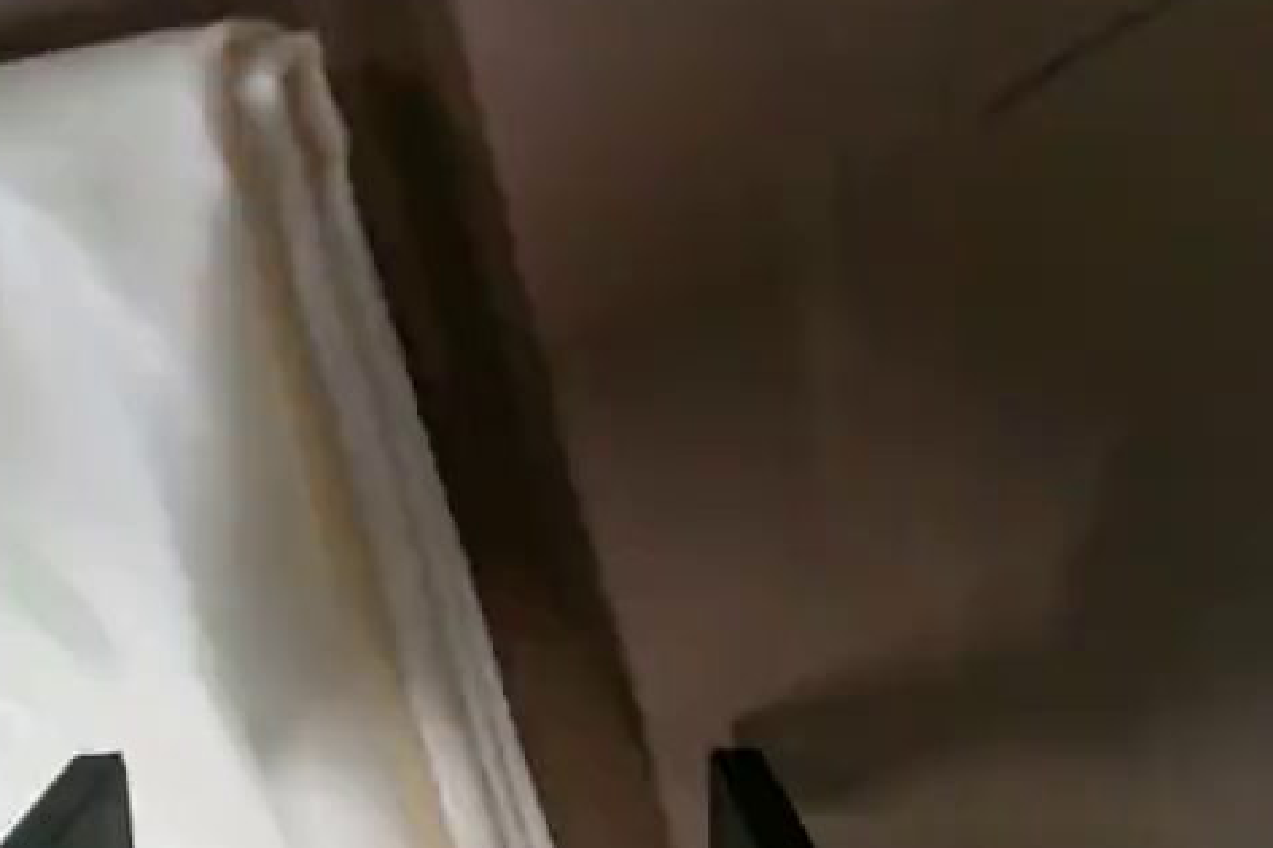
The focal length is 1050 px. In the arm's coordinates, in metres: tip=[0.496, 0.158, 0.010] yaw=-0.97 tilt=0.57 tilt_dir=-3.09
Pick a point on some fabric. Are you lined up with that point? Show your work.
Fabric: at (25, 461)
Spot straight below the gripper: (428, 762)
Gap right in the picture ≈ -0.056 m
Gap up in the picture ≈ 0.046 m
Picture right, in the arm's axes = (cos(yaw), sin(yaw)) = (cos(-0.97), sin(-0.97)) = (0.565, -0.825)
Picture up, in the arm's axes = (-sin(yaw), cos(yaw)) = (0.825, 0.565)
Move = gap right × picture right + gap up × picture up = -0.056 × (0.565, -0.825) + 0.046 × (0.825, 0.565) = (0.006, 0.072) m
New position = tip + move = (0.496, 0.158) + (0.006, 0.072) = (0.502, 0.230) m
Distance to move = √(0.006² + 0.072²) = 0.072 m
Lined up (within 0.02 m)? 0.072 ≥ 0.02, so no
